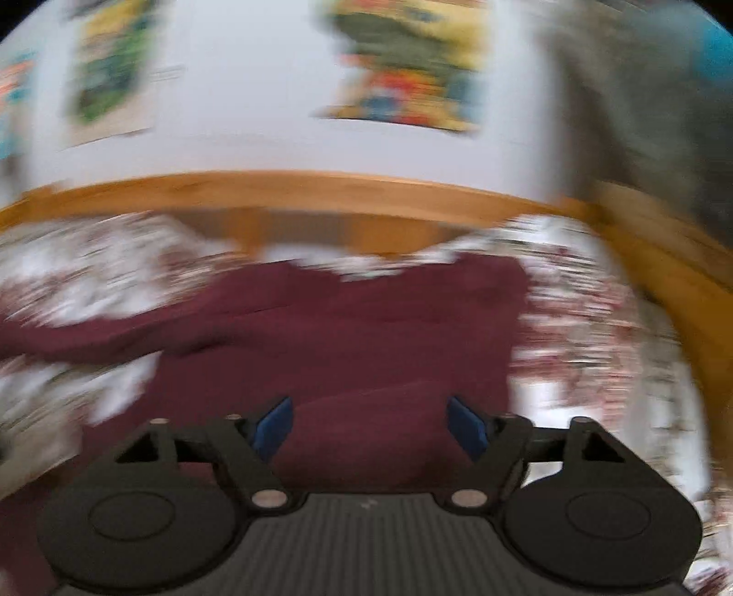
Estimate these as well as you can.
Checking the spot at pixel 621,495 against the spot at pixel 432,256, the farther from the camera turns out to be the spot at pixel 432,256.
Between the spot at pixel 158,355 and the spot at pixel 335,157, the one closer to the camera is the spot at pixel 158,355.
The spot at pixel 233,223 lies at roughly 0.487 m from the camera.
